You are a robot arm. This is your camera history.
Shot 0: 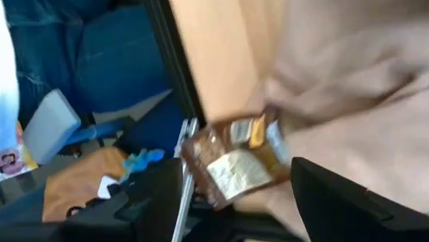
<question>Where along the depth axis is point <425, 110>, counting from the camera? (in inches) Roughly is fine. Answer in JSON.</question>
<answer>{"result_in": 5}</answer>
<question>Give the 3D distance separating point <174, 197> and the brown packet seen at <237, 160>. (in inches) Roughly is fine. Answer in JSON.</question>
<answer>{"result_in": 7}</answer>
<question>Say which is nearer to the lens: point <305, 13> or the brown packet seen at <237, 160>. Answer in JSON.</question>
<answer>{"result": "point <305, 13>"}</answer>
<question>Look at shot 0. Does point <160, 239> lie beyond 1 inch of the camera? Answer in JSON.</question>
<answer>{"result": true}</answer>
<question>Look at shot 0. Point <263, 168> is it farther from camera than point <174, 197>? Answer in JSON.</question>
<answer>{"result": true}</answer>
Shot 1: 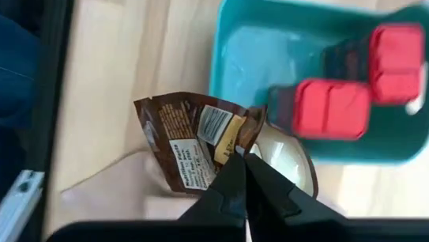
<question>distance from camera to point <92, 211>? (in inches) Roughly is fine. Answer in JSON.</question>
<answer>{"result_in": 11}</answer>
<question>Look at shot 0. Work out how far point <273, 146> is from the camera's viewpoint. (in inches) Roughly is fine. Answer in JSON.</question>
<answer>{"result_in": 8}</answer>
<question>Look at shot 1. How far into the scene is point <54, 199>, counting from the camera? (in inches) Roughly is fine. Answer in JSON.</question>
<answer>{"result_in": 11}</answer>
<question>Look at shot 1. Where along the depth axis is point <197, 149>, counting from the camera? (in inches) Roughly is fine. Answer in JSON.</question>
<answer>{"result_in": 6}</answer>
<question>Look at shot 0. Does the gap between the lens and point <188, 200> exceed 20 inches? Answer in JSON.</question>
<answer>{"result": false}</answer>
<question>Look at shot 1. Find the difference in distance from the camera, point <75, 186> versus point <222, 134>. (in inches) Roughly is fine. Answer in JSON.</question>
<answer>{"result_in": 6}</answer>
